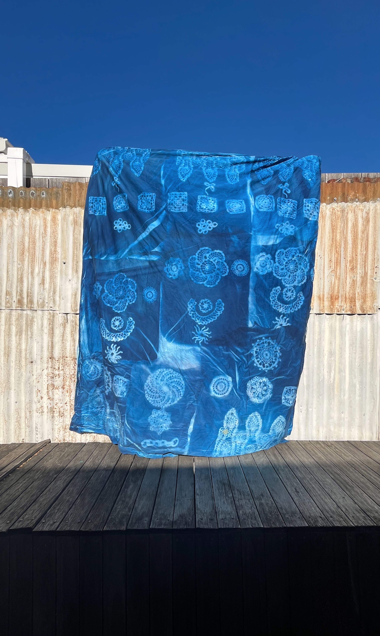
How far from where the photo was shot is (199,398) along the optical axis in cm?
235

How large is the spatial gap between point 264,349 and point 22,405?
1943 millimetres

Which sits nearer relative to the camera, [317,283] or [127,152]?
[127,152]

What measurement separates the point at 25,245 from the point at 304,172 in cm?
216

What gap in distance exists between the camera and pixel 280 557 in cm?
174

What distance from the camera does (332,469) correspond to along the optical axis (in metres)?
2.33

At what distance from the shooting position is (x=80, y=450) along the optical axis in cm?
266

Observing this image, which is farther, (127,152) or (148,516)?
(127,152)

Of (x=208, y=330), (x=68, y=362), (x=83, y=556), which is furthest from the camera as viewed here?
(x=68, y=362)

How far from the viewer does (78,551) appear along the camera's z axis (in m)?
1.72

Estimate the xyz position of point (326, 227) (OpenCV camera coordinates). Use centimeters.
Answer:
(109, -72, 280)

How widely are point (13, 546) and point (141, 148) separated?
2.43 m

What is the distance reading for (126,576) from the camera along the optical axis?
1728 mm

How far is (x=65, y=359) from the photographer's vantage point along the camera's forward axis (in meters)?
2.80

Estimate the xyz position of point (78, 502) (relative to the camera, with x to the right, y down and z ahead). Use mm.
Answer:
(-618, 1023, 1959)

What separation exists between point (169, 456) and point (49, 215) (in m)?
2.06

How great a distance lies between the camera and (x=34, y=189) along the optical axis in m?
2.80

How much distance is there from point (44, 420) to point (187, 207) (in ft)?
6.54

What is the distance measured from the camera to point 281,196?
7.86ft

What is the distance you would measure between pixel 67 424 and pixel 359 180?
3.09 metres

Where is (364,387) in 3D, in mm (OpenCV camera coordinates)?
(1403, 559, 2840)

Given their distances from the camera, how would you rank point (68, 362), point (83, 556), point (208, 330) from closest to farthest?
point (83, 556) → point (208, 330) → point (68, 362)

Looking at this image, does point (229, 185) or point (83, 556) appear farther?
point (229, 185)
